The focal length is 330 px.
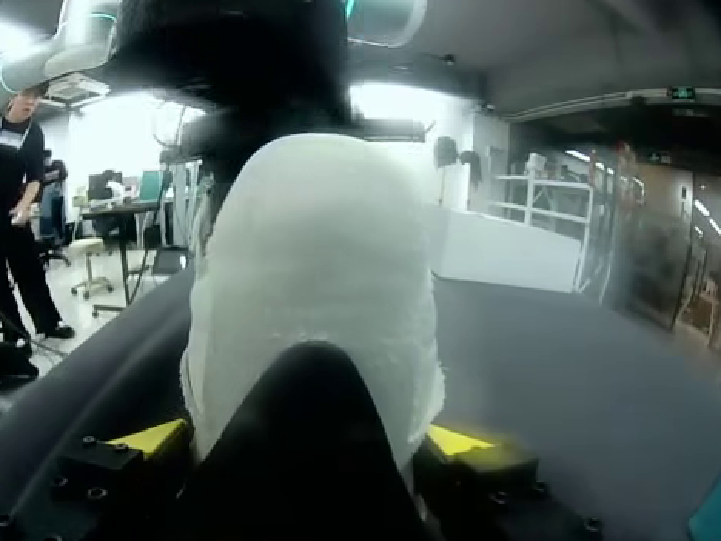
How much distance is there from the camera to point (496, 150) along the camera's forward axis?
4780 millimetres

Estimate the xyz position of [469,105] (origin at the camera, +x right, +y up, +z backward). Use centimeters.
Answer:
(183.7, 266.8, -458.9)

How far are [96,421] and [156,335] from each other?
0.10m

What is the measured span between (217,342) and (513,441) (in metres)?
0.15

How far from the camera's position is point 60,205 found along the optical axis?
8.878 ft

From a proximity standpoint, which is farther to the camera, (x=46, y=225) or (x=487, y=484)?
(x=46, y=225)

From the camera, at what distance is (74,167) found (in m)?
3.48

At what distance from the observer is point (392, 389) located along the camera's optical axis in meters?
0.08

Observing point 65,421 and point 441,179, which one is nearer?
point 65,421

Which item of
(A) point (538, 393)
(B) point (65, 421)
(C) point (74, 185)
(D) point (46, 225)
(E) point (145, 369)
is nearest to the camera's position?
(B) point (65, 421)

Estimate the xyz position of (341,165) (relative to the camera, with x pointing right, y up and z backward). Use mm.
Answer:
(-4, 29, -85)

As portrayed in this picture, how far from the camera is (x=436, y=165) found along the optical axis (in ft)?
15.22

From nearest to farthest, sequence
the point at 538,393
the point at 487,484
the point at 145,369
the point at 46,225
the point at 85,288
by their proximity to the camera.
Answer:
the point at 487,484, the point at 145,369, the point at 538,393, the point at 85,288, the point at 46,225

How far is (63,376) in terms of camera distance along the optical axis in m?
0.13

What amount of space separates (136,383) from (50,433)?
0.06 m

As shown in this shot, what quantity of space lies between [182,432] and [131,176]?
5.03 meters

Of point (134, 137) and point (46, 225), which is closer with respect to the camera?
point (46, 225)

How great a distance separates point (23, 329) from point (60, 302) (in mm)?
793

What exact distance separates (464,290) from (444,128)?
4.97m

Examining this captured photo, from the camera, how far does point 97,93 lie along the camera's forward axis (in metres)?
3.23

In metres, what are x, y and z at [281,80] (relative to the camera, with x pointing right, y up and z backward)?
(-0.027, 0.076, -0.111)

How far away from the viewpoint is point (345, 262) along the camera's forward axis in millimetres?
81

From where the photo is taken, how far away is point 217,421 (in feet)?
0.24
